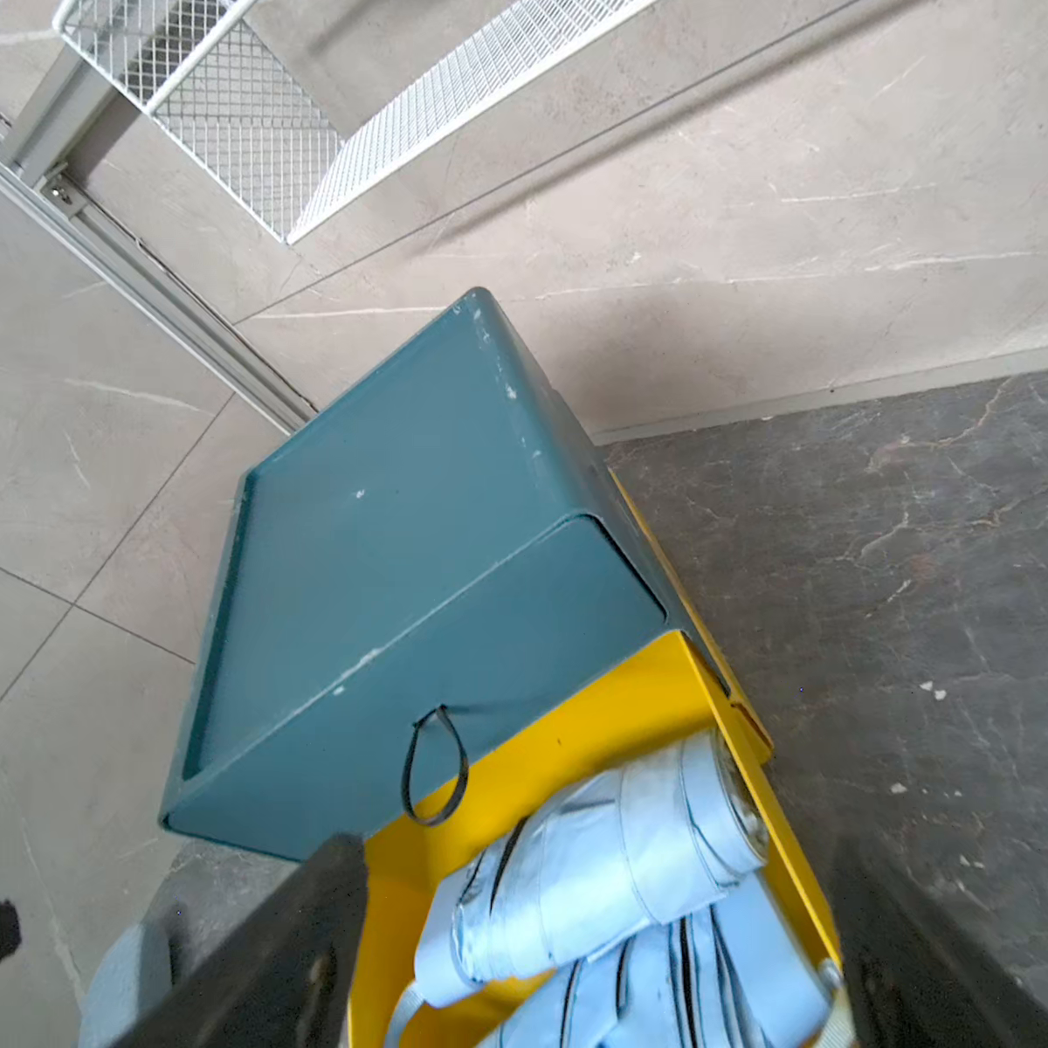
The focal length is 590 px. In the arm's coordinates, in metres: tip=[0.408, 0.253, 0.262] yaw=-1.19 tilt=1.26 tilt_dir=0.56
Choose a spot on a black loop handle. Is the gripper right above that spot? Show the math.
Black loop handle: at (453, 802)
Spot straight below the gripper: (820, 985)
Offset right in the image ≈ -0.087 m
Offset up in the image ≈ 0.040 m
Image right, in the arm's axes = (cos(yaw), sin(yaw)) = (cos(-1.19), sin(-1.19)) = (0.372, -0.928)
Image up, in the arm's axes = (-sin(yaw), cos(yaw)) = (0.928, 0.372)
Move = offset right × image right + offset up × image up = -0.087 × (0.372, -0.928) + 0.040 × (0.928, 0.372) = (0.005, 0.096) m
Goal = tip + move = (0.408, 0.253) + (0.005, 0.096) = (0.413, 0.349) m
Distance to move = √(0.005² + 0.096²) = 0.096 m
Lined up (within 0.02 m)? 0.096 ≥ 0.02, so no
